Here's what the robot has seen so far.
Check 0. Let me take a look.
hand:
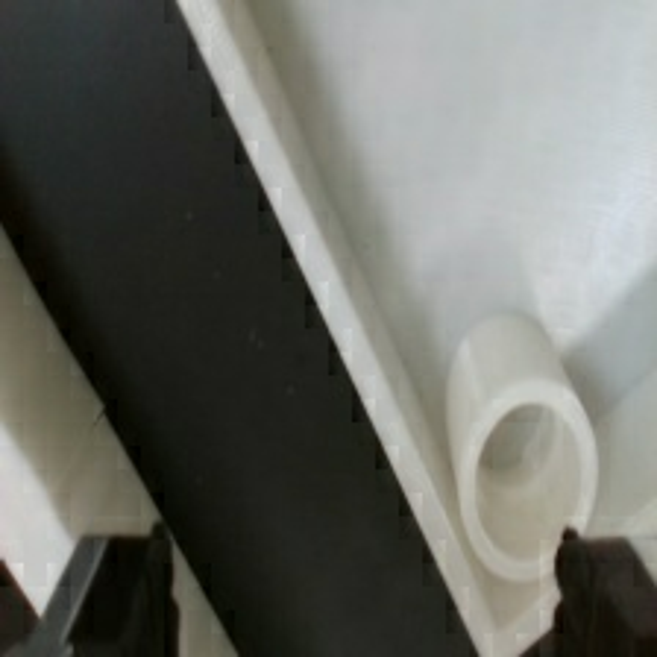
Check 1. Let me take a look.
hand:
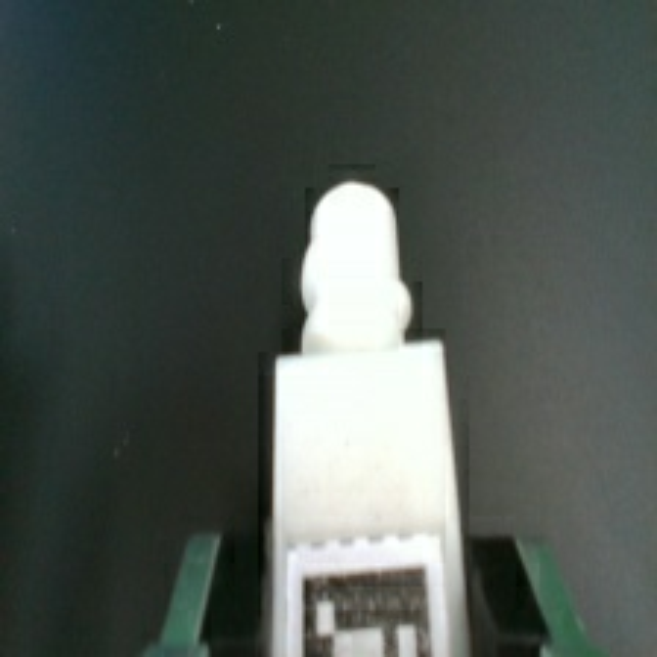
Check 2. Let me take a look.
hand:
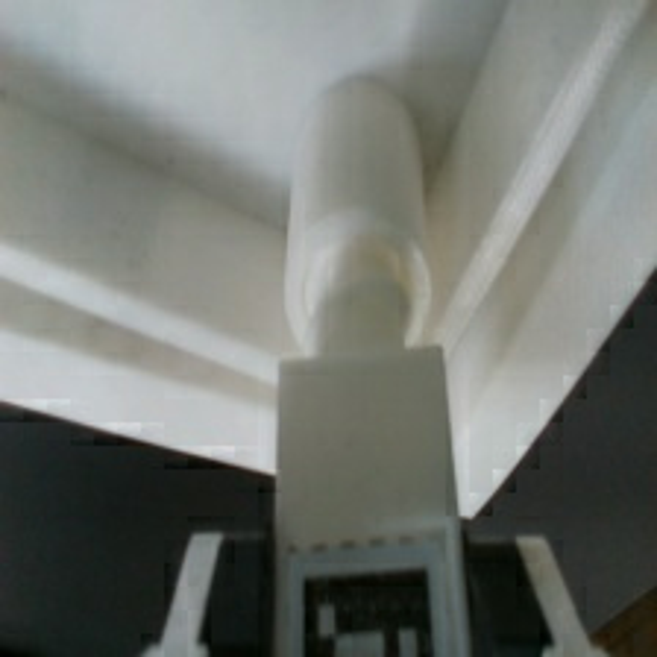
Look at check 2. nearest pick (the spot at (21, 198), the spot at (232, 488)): The spot at (21, 198).
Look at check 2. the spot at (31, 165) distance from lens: 11.4cm.
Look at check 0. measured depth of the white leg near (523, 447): 14.1cm.
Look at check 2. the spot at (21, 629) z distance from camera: 30.4cm.
